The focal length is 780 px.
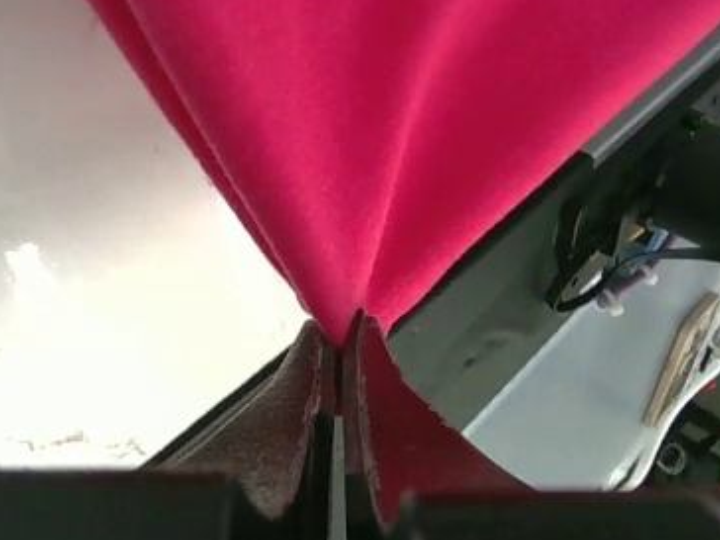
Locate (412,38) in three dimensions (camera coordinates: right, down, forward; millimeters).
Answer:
(11, -48, 159)

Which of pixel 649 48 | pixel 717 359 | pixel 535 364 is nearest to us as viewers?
pixel 649 48

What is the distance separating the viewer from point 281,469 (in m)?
0.08

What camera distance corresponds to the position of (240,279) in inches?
8.47

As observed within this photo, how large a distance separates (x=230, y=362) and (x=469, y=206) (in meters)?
0.10

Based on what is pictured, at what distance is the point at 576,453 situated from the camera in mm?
640

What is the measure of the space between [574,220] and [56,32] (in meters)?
0.28

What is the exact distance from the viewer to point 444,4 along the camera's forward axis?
0.16 meters

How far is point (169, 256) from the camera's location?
19.0 centimetres

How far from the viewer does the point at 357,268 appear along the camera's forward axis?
5.41 inches

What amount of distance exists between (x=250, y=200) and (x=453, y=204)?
0.151 ft

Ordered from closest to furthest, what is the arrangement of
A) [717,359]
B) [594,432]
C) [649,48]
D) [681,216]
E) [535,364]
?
[649,48], [681,216], [535,364], [594,432], [717,359]

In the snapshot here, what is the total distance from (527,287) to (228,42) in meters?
0.27

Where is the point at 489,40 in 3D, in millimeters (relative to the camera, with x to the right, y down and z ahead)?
(28, -50, 168)

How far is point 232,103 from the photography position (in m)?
0.13

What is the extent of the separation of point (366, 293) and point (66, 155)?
0.07 metres

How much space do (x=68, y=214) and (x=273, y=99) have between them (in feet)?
0.18

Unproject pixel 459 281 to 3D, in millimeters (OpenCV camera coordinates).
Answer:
(41, 5, 320)

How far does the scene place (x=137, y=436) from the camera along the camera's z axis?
0.21m

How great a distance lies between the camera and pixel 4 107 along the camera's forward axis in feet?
0.46

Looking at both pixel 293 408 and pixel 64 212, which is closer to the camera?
pixel 293 408

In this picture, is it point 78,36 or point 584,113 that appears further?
point 584,113

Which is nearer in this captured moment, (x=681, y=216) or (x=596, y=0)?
(x=596, y=0)
